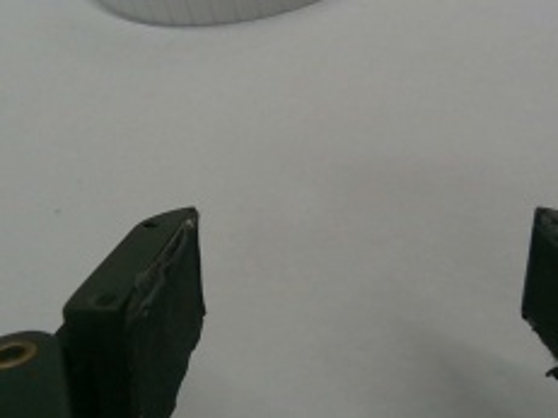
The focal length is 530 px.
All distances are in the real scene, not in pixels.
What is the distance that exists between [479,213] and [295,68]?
3.68 inches

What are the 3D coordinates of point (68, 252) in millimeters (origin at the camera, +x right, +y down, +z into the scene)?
(-64, 13, 166)

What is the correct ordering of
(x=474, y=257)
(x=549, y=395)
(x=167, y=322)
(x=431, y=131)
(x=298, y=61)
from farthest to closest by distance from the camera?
(x=298, y=61) → (x=431, y=131) → (x=474, y=257) → (x=549, y=395) → (x=167, y=322)

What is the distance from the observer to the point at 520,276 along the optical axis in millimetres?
134

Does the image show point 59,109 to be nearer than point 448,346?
No

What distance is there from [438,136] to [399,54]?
0.046m

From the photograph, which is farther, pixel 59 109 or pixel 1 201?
pixel 59 109

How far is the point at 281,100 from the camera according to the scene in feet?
0.635

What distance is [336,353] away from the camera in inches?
5.13

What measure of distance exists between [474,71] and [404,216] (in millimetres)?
71

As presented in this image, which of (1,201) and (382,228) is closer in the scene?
(382,228)

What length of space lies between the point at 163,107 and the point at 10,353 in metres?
0.146

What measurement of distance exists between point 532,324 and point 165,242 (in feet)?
0.209

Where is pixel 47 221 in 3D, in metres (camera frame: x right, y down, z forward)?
(-0.075, 0.004, 0.176)

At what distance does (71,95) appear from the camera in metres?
0.217

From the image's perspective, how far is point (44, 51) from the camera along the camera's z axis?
0.241 meters

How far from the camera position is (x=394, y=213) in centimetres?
15.4

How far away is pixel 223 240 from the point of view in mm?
158

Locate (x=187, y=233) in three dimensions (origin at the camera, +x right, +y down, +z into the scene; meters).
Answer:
(-0.015, 0.004, 0.086)

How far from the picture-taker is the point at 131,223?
16.9 centimetres

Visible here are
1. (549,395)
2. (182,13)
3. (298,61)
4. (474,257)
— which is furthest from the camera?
(182,13)

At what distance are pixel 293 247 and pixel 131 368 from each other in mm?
89

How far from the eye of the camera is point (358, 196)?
16.0cm
